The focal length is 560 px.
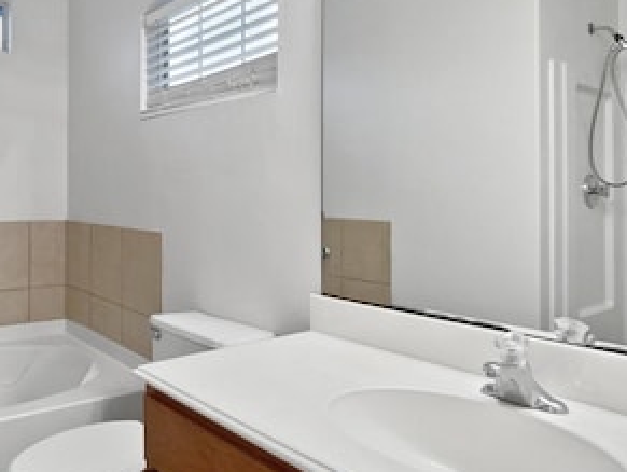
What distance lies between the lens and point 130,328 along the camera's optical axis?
248cm

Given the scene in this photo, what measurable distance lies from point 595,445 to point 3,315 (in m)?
2.70

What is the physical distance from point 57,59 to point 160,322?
1.78m

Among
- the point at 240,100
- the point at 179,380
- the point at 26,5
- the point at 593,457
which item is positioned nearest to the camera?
the point at 593,457

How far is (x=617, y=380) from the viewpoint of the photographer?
111cm

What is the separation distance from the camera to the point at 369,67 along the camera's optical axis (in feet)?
4.77

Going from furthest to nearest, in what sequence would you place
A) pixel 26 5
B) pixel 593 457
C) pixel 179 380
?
1. pixel 26 5
2. pixel 179 380
3. pixel 593 457

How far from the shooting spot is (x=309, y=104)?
5.27ft

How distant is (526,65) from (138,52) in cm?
172

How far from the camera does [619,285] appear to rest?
1129 millimetres

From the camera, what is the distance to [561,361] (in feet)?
3.85

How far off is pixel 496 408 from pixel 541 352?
16 cm

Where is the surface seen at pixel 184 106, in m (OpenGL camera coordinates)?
(-0.51, 0.51, -2.08)

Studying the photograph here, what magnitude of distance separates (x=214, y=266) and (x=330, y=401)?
0.97 m

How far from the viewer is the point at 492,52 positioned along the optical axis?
124 centimetres

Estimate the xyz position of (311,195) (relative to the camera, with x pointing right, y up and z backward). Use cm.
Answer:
(-2, 13, -163)

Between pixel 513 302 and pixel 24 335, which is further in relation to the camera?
pixel 24 335

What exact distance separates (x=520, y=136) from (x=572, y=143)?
0.10m

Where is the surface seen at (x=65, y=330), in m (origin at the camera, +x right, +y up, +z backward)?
(-1.37, -0.51, -2.97)

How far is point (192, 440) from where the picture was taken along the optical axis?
1101mm

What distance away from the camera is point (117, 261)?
2535mm

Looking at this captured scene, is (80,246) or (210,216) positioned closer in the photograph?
(210,216)

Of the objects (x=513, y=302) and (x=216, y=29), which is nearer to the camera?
(x=513, y=302)
